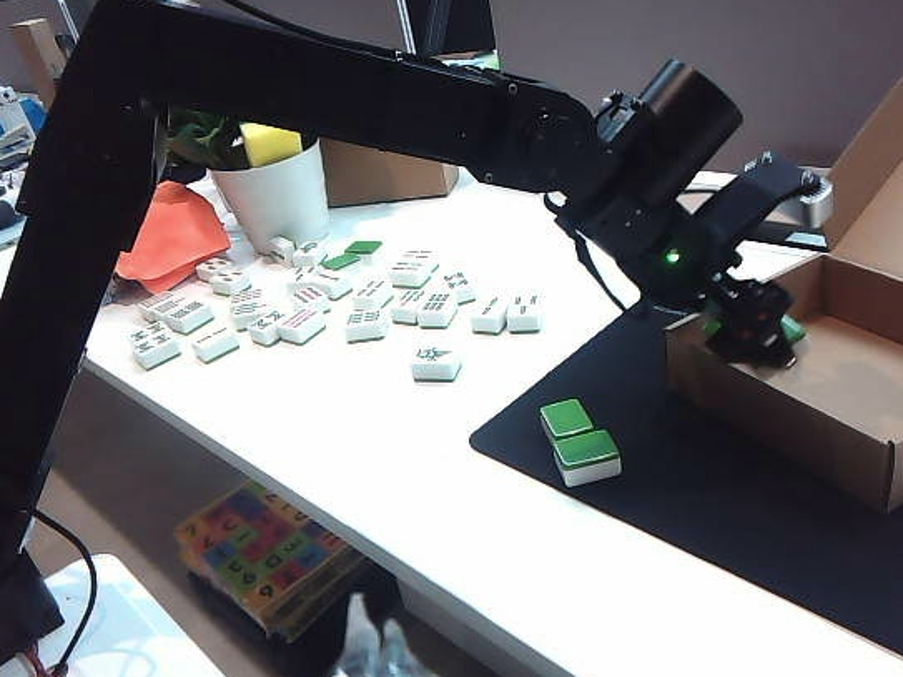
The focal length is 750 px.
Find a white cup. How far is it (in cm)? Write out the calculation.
Location: (275, 200)
Edge pixels: (233, 213), (324, 188)
Size in the image = sqrt((324 - 233)**2 + (213 - 188)**2) = 94 px
Real size ~ 13.3 cm
Depth = focal length * real size / size in the image = 750 * 13.3 / 94 = 106.1 cm
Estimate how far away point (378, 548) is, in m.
0.57
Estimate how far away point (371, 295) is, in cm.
87.9
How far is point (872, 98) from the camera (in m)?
0.82
